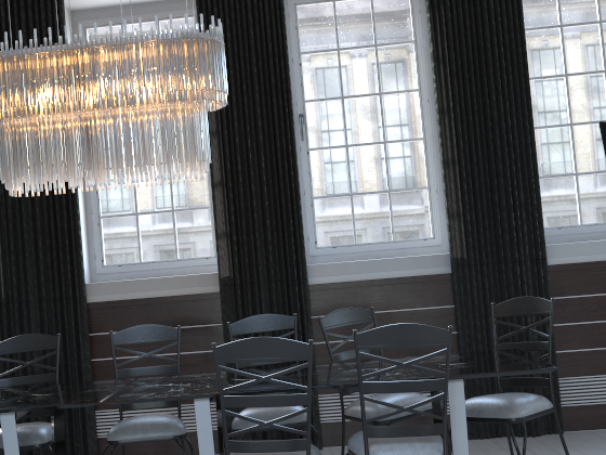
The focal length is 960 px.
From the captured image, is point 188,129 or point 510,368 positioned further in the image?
point 188,129

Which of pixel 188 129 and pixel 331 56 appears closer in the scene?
pixel 188 129

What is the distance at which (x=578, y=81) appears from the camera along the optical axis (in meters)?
6.76

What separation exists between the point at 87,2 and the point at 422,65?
242cm

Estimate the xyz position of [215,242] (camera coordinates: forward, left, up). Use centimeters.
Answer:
(639, 58, -10)

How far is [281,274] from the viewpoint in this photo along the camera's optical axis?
21.0 feet

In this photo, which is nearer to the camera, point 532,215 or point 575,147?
point 532,215

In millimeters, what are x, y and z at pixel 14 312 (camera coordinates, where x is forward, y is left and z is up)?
(6428, 1962, -578)

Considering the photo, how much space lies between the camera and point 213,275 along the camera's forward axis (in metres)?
6.46

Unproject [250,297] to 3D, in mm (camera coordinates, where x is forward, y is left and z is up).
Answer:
(6357, 350, -463)

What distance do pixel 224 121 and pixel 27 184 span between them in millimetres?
2039

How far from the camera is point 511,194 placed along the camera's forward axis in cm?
630

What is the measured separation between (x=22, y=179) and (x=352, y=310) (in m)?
2.04

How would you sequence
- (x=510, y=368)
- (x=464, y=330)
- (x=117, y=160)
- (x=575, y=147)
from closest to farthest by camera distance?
1. (x=510, y=368)
2. (x=117, y=160)
3. (x=464, y=330)
4. (x=575, y=147)

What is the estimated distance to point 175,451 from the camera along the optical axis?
643cm

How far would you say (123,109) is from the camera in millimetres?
4542

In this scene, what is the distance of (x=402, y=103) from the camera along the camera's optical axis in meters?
6.80

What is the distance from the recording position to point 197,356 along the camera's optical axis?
6445 mm

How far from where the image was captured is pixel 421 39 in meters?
6.78

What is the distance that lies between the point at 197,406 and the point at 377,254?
2761 mm

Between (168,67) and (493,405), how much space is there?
231 cm

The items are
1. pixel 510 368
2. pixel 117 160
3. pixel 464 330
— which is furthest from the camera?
pixel 464 330

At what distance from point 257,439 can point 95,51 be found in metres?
2.96
